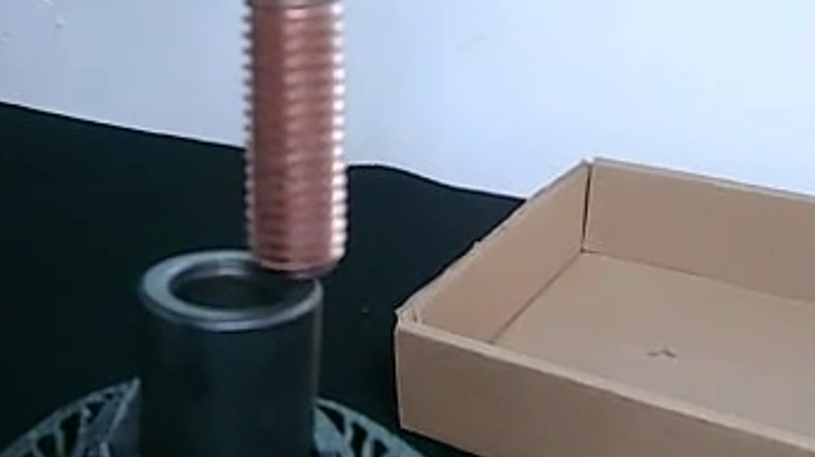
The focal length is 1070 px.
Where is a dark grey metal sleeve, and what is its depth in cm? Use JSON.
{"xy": [226, 327], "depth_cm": 10.1}
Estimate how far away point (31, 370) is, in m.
0.394
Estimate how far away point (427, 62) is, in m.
0.512
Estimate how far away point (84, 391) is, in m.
0.378
